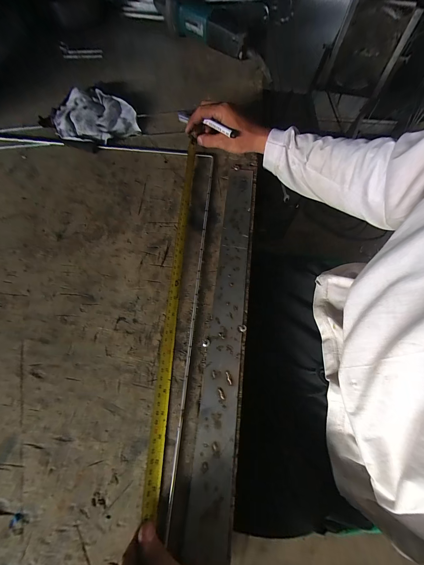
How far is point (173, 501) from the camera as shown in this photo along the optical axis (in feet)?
0.845

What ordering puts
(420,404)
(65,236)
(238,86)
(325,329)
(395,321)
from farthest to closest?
(238,86)
(65,236)
(325,329)
(395,321)
(420,404)

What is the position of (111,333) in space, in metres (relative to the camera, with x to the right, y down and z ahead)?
(-0.144, 0.072, 0.323)

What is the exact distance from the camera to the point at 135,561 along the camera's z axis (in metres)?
0.220

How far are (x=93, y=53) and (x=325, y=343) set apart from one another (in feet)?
2.725

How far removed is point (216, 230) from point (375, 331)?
0.264m

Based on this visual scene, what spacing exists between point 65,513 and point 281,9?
119.7 cm

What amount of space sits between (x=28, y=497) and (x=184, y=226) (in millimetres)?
397

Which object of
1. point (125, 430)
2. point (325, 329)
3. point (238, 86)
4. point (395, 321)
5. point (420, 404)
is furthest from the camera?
point (238, 86)

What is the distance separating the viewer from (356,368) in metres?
0.267

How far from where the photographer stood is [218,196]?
16.38 inches

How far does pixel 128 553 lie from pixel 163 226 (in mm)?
401

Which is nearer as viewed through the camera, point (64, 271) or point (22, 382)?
point (22, 382)

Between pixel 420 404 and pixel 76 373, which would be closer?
pixel 420 404

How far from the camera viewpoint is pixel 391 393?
23.1 centimetres

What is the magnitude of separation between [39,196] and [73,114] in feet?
0.648

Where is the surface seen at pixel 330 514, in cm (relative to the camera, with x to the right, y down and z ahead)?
(16.6, 32.5, 31.8)

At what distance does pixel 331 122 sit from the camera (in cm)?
159.3

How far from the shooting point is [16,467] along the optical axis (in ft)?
0.876

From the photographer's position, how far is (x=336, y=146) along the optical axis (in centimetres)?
36.3

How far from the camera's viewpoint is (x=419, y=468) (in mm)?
195

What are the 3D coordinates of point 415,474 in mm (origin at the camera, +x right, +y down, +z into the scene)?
(176, 166, 196)

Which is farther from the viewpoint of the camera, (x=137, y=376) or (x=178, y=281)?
(x=178, y=281)
